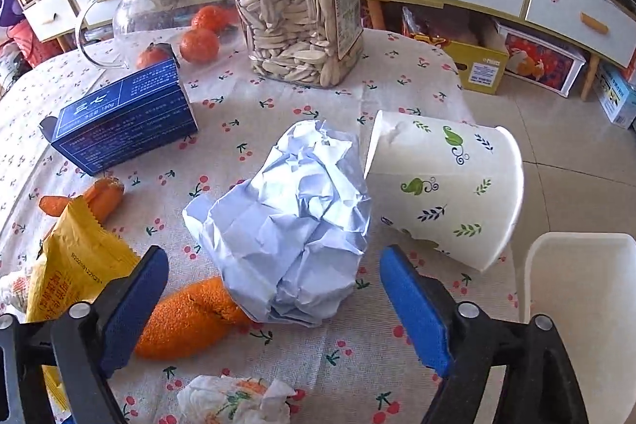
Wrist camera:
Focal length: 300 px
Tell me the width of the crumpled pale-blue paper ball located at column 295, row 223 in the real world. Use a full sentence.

The real-world width of the crumpled pale-blue paper ball located at column 295, row 223 is close to 61 mm.

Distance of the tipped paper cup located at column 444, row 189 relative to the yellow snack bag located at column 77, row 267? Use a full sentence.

The straight-line distance between the yellow snack bag located at column 77, row 267 and the tipped paper cup located at column 444, row 189 is 199 mm.

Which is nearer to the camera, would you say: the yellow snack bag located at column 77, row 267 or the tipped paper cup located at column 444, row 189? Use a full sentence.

Between the yellow snack bag located at column 77, row 267 and the tipped paper cup located at column 444, row 189, the one more in the foreground is the tipped paper cup.

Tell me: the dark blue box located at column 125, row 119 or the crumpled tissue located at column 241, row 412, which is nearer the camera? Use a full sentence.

Measured from the camera, the closer of the dark blue box located at column 125, row 119 and the crumpled tissue located at column 241, row 412 is the crumpled tissue.

